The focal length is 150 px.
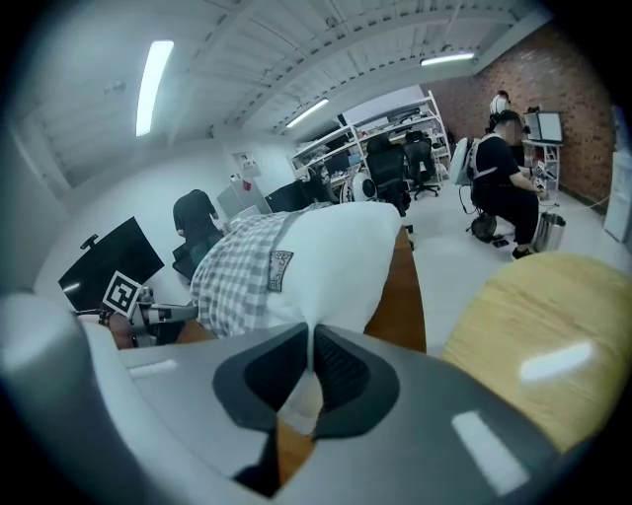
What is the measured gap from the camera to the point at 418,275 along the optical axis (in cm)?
106.1

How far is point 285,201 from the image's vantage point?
171.9 cm

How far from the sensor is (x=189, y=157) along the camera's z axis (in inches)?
70.32

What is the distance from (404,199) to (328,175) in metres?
2.51

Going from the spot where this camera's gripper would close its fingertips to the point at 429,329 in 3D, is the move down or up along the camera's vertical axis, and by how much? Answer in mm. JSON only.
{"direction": "down", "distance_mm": 431}

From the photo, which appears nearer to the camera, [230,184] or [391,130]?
[230,184]

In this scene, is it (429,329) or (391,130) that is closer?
(429,329)

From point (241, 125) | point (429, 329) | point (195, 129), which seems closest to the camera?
point (429, 329)

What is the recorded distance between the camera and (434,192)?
2.14 meters

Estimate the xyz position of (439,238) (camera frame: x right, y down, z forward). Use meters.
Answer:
(1.253, -0.099, 1.264)

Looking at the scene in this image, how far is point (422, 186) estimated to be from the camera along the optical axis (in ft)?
7.46

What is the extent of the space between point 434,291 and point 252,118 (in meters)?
4.13

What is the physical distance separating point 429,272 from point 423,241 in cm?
47.1

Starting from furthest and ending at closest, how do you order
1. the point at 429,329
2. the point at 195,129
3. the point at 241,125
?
the point at 241,125
the point at 195,129
the point at 429,329

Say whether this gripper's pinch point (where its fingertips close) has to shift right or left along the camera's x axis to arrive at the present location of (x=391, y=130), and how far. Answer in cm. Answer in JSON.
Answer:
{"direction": "right", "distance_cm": 164.8}

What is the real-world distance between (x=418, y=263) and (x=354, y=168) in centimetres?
232.8

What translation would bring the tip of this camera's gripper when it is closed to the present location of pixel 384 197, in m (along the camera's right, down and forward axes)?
(0.644, -0.517, 1.173)

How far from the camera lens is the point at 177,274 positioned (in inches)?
62.25

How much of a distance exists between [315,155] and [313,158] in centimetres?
14.9

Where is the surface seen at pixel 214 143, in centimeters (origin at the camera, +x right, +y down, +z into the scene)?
(-183.4, -191.1, 211.2)

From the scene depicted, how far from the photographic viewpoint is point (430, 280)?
3.184ft

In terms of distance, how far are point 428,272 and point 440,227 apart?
0.74m

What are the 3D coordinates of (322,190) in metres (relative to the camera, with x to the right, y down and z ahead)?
(0.112, -0.920, 2.329)

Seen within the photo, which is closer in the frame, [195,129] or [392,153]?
[392,153]

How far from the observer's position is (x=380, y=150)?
1.28 metres

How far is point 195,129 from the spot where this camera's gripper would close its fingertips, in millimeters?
3446

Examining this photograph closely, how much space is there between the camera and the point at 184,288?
63.94 inches
